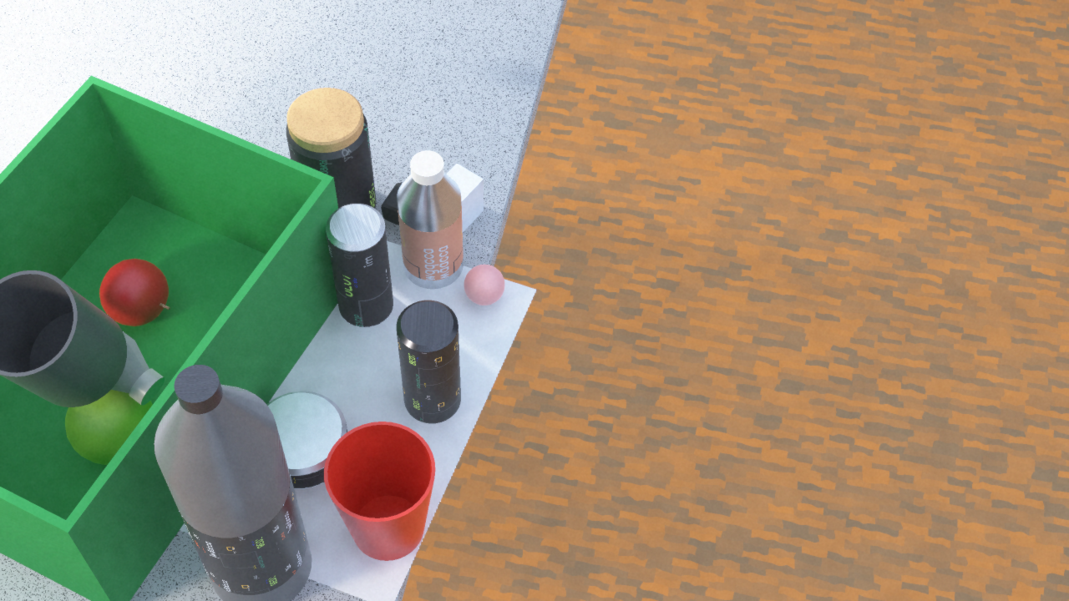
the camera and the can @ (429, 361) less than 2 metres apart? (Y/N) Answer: Y
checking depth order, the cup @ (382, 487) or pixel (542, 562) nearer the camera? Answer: The cup @ (382, 487)
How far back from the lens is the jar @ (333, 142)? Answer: 1.28 metres
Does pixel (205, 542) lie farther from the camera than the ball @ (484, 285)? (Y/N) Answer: N
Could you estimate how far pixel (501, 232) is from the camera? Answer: 1.42 metres
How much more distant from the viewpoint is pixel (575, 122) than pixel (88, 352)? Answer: 1.54 metres
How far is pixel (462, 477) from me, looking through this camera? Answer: 2.21 metres
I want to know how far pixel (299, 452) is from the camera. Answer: 1.22 metres
